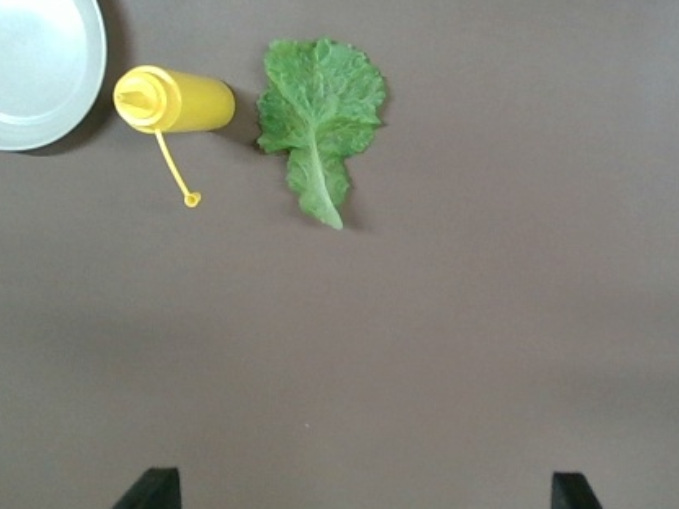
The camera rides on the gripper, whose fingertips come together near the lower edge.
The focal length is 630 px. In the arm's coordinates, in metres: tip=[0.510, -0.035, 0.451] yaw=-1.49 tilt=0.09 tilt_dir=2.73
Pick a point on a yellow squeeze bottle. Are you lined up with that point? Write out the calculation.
Yellow squeeze bottle: pixel (178, 101)
Going straight down, the gripper lands at: (418, 226)
Error right in the image ≈ -0.170 m
Error up in the image ≈ 0.113 m
Image right, in the arm's axes = (cos(yaw), sin(yaw)) = (cos(-1.49), sin(-1.49)) = (0.081, -0.997)
Image up, in the arm's axes = (-sin(yaw), cos(yaw)) = (0.997, 0.081)
Move = error right × image right + error up × image up = -0.170 × (0.081, -0.997) + 0.113 × (0.997, 0.081) = (0.099, 0.179) m
Goal = tip + move = (0.510, -0.035) + (0.099, 0.179) = (0.609, 0.144) m
Distance to move = √(0.099² + 0.179²) = 0.205 m
Lined up (within 0.02 m)? 0.205 ≥ 0.02, so no
